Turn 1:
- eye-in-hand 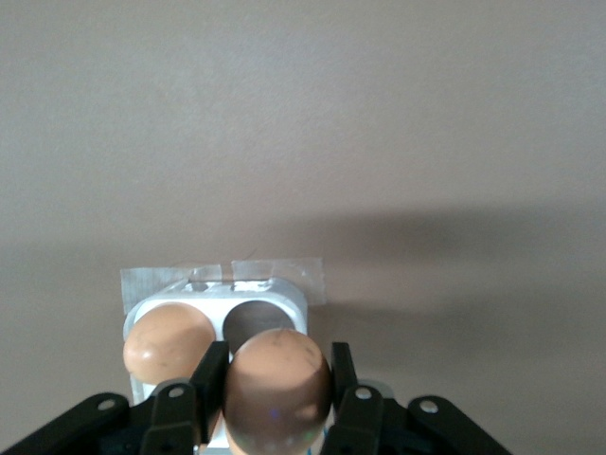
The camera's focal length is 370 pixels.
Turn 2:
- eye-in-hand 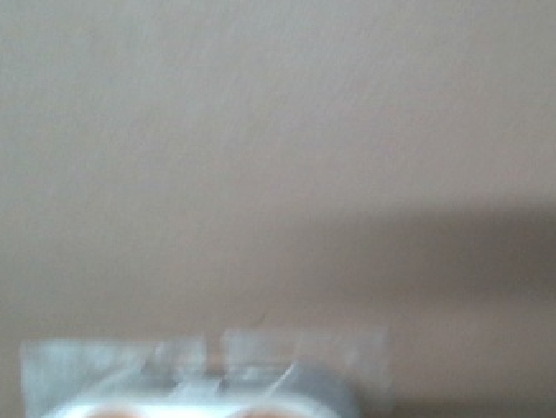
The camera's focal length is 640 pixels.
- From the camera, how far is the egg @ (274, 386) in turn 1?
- 13.2 cm.
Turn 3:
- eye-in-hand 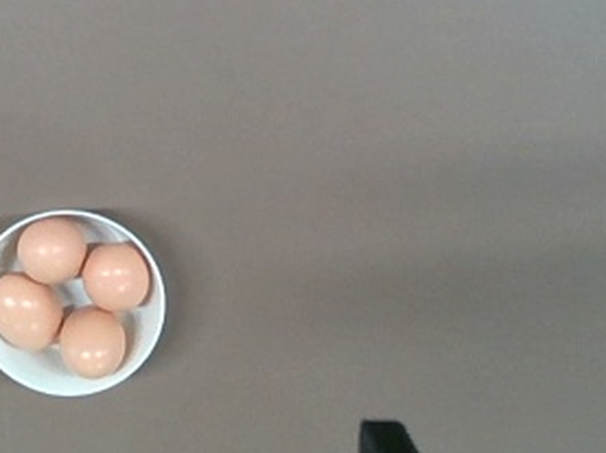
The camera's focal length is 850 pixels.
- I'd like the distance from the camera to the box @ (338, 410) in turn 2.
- 19.3 cm.
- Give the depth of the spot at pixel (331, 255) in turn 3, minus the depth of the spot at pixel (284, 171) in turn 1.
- 36.4 cm.
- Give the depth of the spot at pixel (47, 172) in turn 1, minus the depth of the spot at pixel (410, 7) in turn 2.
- 3.1 cm.
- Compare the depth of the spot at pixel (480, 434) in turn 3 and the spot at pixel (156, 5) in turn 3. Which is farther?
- The spot at pixel (480, 434) in turn 3.
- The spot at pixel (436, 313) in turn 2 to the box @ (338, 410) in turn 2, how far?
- 4.5 cm.
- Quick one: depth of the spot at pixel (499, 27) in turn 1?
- 19.5 cm.
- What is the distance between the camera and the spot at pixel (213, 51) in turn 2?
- 21.1 cm.
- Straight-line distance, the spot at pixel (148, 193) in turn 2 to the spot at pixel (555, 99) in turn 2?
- 13.5 cm.
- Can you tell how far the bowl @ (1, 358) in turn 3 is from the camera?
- 51.6 cm.
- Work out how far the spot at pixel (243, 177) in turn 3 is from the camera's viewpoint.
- 55.6 cm.
